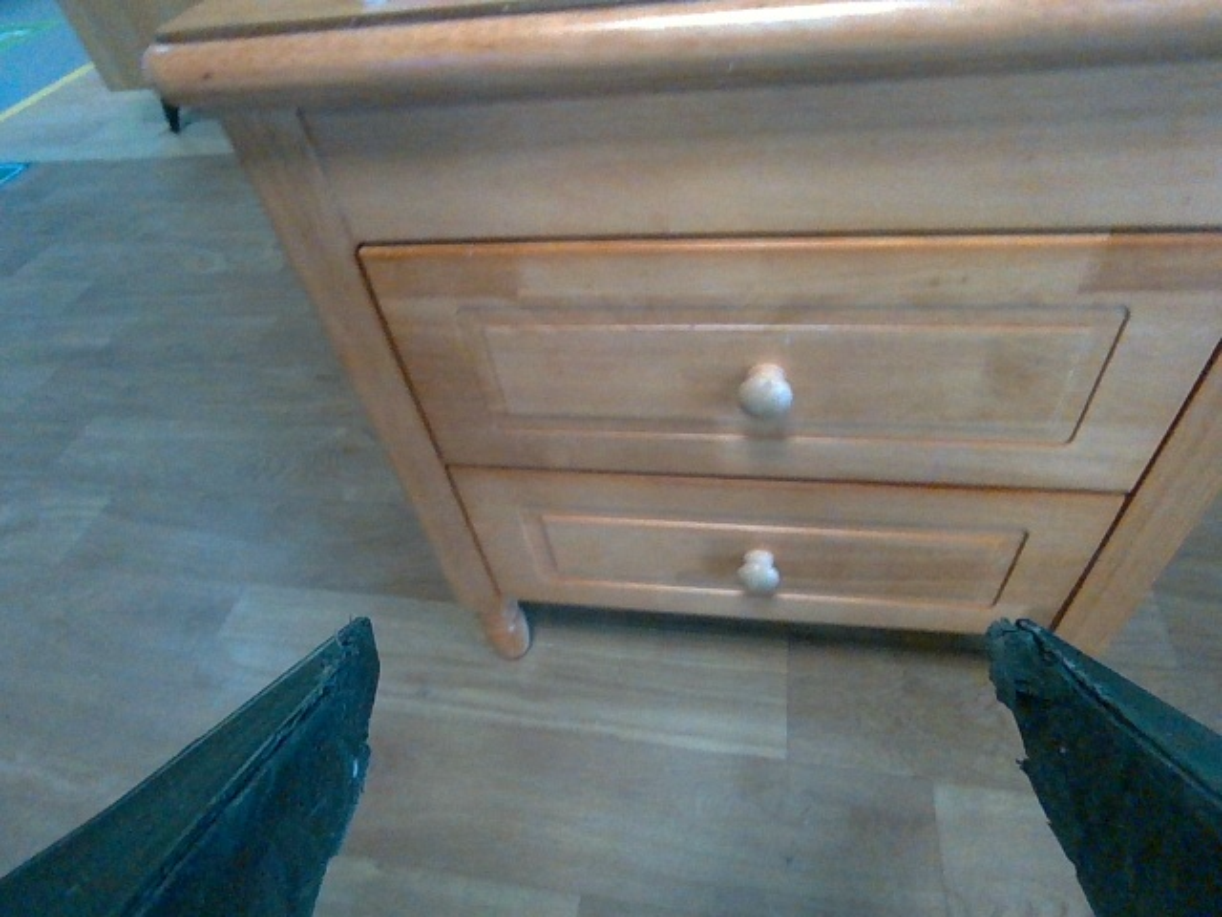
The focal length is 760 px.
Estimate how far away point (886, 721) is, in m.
0.58
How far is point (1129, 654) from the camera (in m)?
0.60
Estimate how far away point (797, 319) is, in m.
0.34
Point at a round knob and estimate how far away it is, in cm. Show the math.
Pixel: (766, 396)
Edges: (765, 363), (765, 417)
Size in the image = 417 - 363 = 54 px
True size ~ 2.6 cm
Distance from the camera = focal length * true size / size in the image = 760 * 2.6 / 54 = 36.6 cm
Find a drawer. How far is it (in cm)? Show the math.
Pixel: (927, 558)
Edges: (479, 539), (1085, 565)
Size in the image = sqrt((1085 - 479)**2 + (565 - 539)**2) = 607 px
True size ~ 37.6 cm
Distance from the camera = focal length * true size / size in the image = 760 * 37.6 / 607 = 47.1 cm
